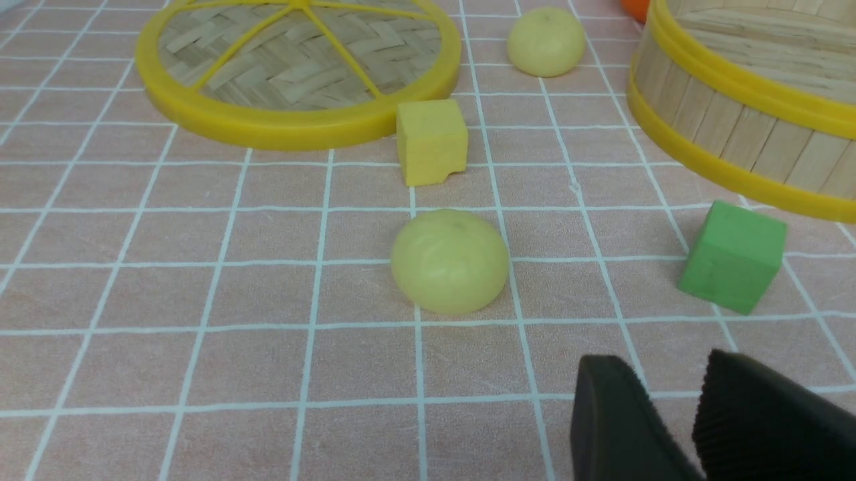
Estimate the real-world distance between the steamer basket at (281,74) and the green cube at (732,268).
(a) 10.9 inches (b) 7.2 inches (c) 16.4 inches
a
Does the yellow cube at (432,125) measure less than 4 inches from side to side?
(a) No (b) Yes
b
depth check: the green cube at (732,268) vs the yellow cube at (432,125), which is farther
(a) the yellow cube (b) the green cube
a
